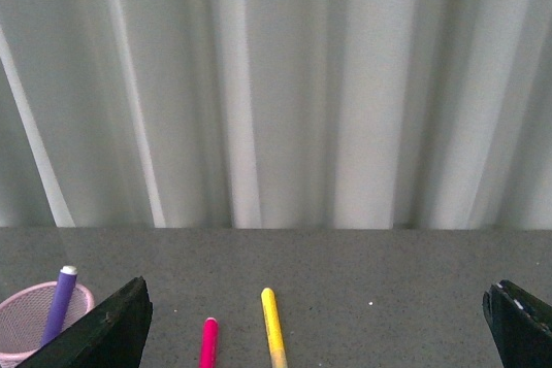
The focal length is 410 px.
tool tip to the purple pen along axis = 17.8 cm
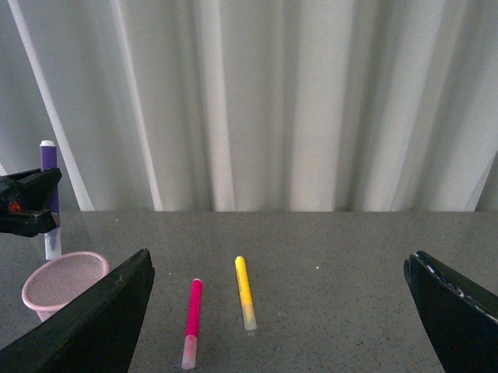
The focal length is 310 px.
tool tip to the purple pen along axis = 24.9 cm
